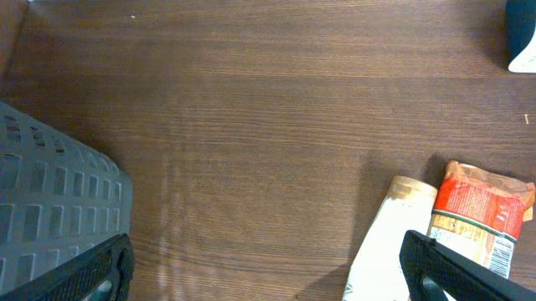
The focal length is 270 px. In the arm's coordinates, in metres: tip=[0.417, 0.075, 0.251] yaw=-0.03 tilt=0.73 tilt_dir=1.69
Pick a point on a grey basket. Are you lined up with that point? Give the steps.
Grey basket: pixel (65, 188)
Spot straight below the gripper: (293, 231)
Offset right in the picture: about -0.200 m
Offset up in the picture: about 0.036 m
Picture right, in the arm's axes = (cos(yaw), sin(yaw)) = (cos(-0.03), sin(-0.03)) = (1.000, -0.030)
Picture up, in the arm's axes = (-sin(yaw), cos(yaw)) = (0.030, 1.000)
Move = offset right * picture right + offset up * picture up = -0.200 * (1.000, -0.030) + 0.036 * (0.030, 1.000) = (-0.199, 0.042) m
Goal = tip + move = (0.417, 0.075) + (-0.199, 0.042) = (0.218, 0.117) m
Distance to move = sqrt((-0.199)^2 + 0.042^2) = 0.203 m
Lined up (within 0.02 m)? 0.203 >= 0.02, so no
